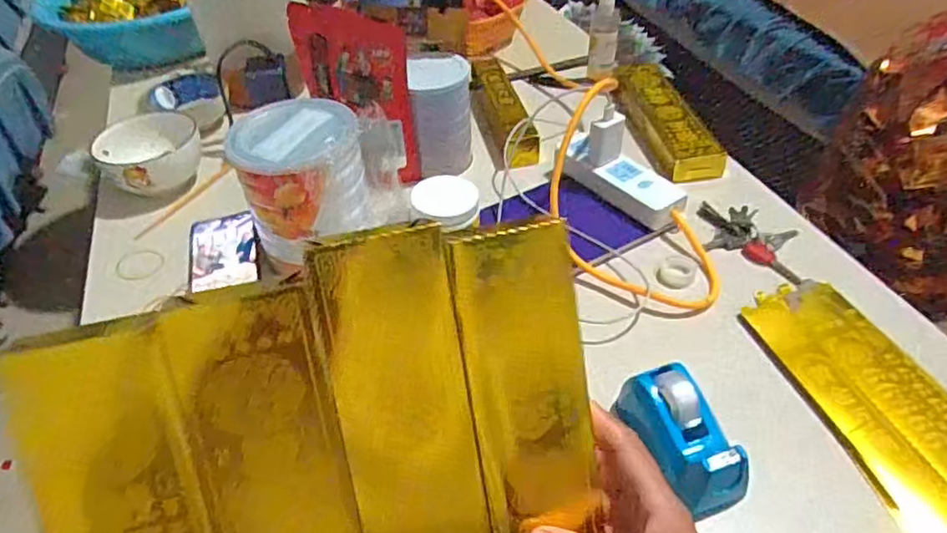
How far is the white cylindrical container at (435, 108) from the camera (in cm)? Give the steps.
Edges: (438, 52), (440, 175)
Actual span ~ 15.6 cm
Span in pixels = sqrt((440 - 438)**2 + (175 - 52)**2) = 123 px
Focal length ~ 620 px
Depth = focal length * actual span / span in pixels = 620 * 15.6 / 123 = 78.6 cm
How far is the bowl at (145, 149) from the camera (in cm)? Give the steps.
Edges: (90, 154), (202, 154)
Actual span ~ 14.6 cm
Span in pixels = 202 - 90 = 112 px
Depth = focal length * actual span / span in pixels = 620 * 14.6 / 112 = 80.8 cm
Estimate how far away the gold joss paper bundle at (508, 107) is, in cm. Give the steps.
Edges: (477, 59), (524, 167)
Actual span ~ 16.7 cm
Span in pixels = sqrt((524 - 477)**2 + (167 - 59)**2) = 118 px
Depth = focal length * actual span / span in pixels = 620 * 16.7 / 118 = 87.7 cm
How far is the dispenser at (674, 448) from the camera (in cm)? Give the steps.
Edges: (636, 374), (735, 505)
Actual span ~ 13.0 cm
Span in pixels = sqrt((735 - 636)**2 + (505 - 374)**2) = 164 px
Depth = focal length * actual span / span in pixels = 620 * 13.0 / 164 = 49.1 cm
